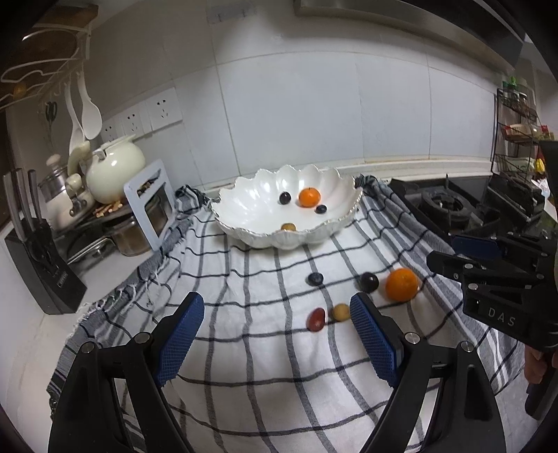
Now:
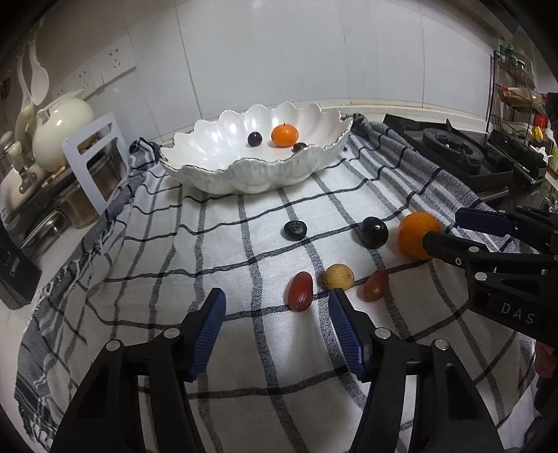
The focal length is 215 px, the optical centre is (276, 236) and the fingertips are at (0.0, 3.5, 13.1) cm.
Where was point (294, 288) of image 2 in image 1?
[313, 317]
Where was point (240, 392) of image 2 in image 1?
[276, 380]
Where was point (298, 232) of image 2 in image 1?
[317, 281]
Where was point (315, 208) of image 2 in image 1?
[330, 263]
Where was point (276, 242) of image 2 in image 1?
[302, 286]
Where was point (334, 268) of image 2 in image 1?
[339, 306]
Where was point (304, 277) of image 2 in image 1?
[320, 311]
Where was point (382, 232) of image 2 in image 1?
[374, 283]
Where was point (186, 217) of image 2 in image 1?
[235, 264]
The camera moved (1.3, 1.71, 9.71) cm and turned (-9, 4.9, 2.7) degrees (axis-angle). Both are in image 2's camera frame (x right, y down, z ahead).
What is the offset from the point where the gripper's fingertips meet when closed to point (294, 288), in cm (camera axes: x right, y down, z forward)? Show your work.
Same point in image 1: (313, 317)
Lens distortion: too large to triangulate
Estimated depth: about 15.5 cm
Right of the camera = (x - centre x) * depth / focal length = (294 - 276) * 15.5 / 215 = 1.3 cm
Down from the camera = (y - centre y) * depth / focal length = (288 - 236) * 15.5 / 215 = 3.7 cm
Offset = (right, down, depth) - fingertips = (1.3, 3.7, 15.5) - (0.0, 3.5, 13.1) = (1.3, 0.2, 2.4) cm
Would the fingertips close on that exact spot? no
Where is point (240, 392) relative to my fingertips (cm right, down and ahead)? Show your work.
Same point in image 1: (276, 380)
Lens distortion: significant, but it mostly cancels in the depth
Without the rotation = (276, 380) rotated by (9, -4.9, -2.7) degrees = (264, 336)
Shift in y = 336 - 392 = -56 px
Pixels from centre = 336 - 236 = 100 px
Depth = (focal length * move down - pixels from centre * move ahead) / shift = (215 * 1.71 - 100 * 9.71) / (-56) = (367.65 - 971) / (-56) = -603.35 / (-56) = 10.8 cm
Right of the camera: about -2.2 cm
Down from the camera: about 9.8 cm
Offset = (right, down, depth) - fingertips = (-2.2, 9.8, 10.8) - (0.0, 3.5, 13.1) = (-2.2, 6.3, -2.3) cm
Would the fingertips close on that exact spot? no
